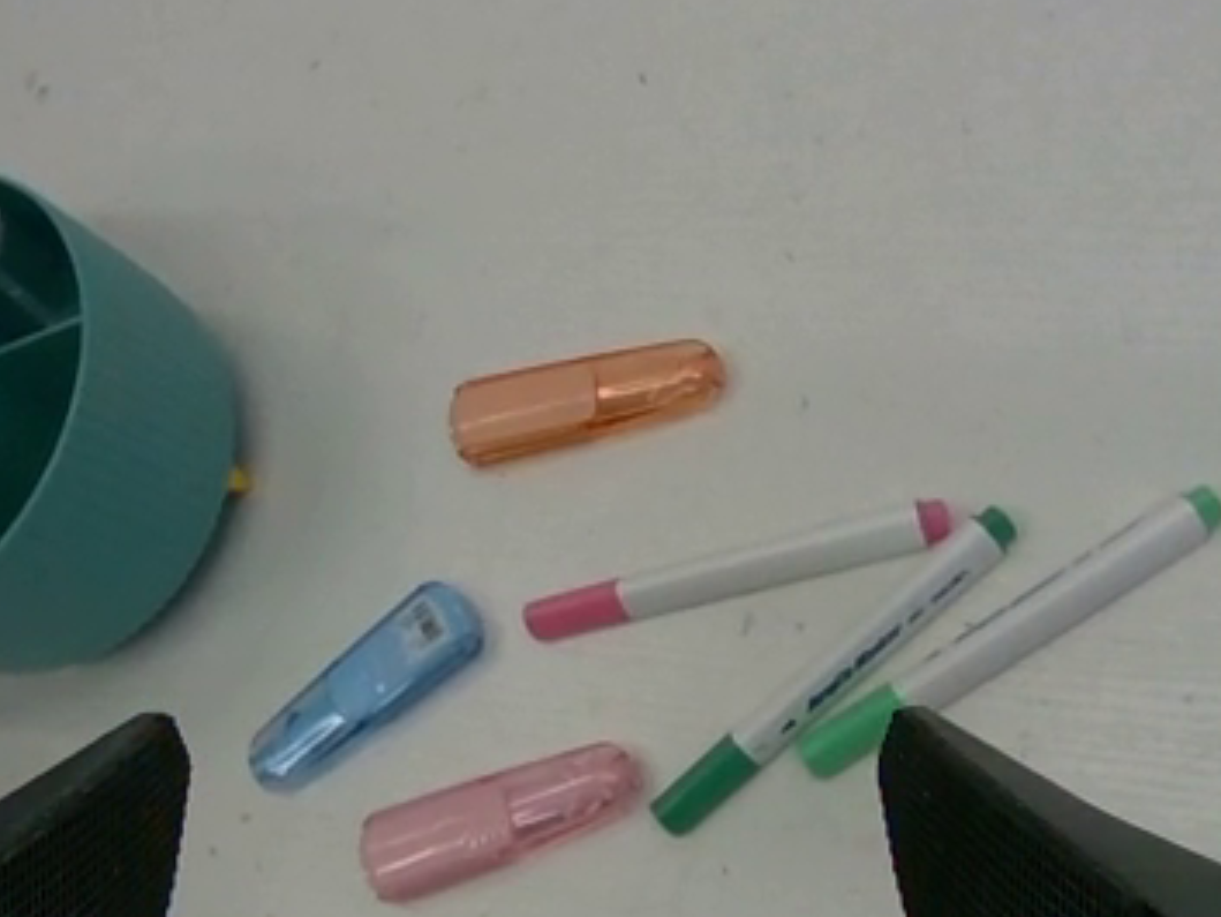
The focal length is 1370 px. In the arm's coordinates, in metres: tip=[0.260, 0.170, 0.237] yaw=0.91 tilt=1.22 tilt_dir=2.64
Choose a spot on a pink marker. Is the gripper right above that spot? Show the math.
Pink marker: pixel (838, 545)
Spot straight below the gripper: (901, 862)
Offset right in the picture ~ -0.009 m
Offset up in the picture ~ 0.085 m
Picture right, in the arm's axes = (cos(yaw), sin(yaw)) = (cos(0.91), sin(0.91)) = (0.614, 0.790)
Picture up, in the arm's axes = (-sin(yaw), cos(yaw)) = (-0.790, 0.614)
Move = offset right * picture right + offset up * picture up = -0.009 * (0.614, 0.790) + 0.085 * (-0.790, 0.614) = (-0.073, 0.045) m
New position = tip + move = (0.260, 0.170) + (-0.073, 0.045) = (0.187, 0.215) m
Distance to move = sqrt((-0.073)**2 + 0.045**2) = 0.086 m
Lined up (within 0.02 m)? 0.086 >= 0.02, so no
